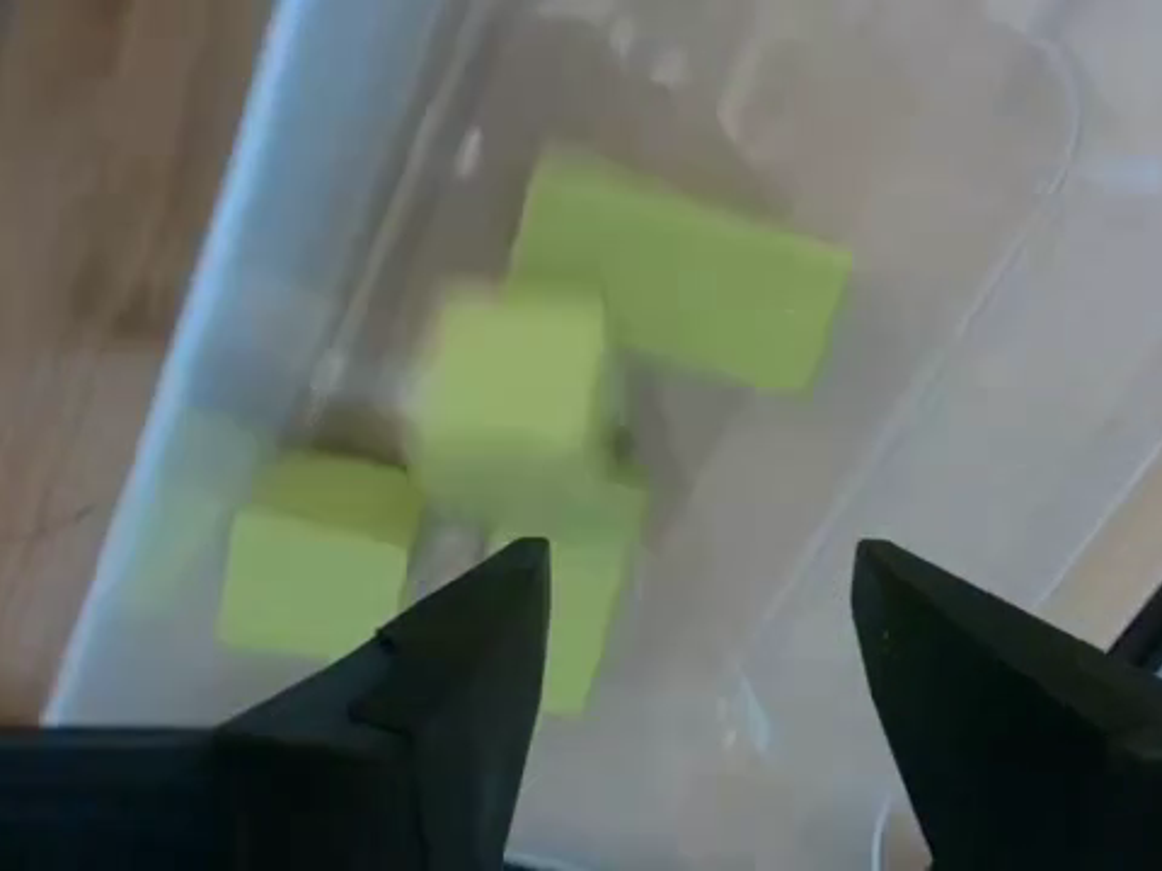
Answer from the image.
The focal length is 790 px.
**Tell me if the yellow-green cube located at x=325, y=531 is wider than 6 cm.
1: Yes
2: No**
2

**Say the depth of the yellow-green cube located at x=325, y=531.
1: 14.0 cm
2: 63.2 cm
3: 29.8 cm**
1

